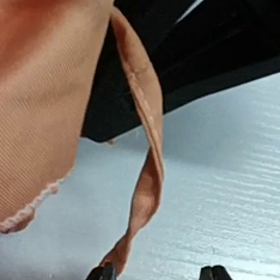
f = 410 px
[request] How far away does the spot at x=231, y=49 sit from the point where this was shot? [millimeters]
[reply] It's about 115 mm away.
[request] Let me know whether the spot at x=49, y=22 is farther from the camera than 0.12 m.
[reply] no
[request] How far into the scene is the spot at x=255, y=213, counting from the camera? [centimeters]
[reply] It's about 16.1 cm away.
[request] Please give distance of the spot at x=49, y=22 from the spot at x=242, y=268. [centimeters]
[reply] Best guess: 12.3 cm.
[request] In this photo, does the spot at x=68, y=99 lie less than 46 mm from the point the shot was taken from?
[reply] no
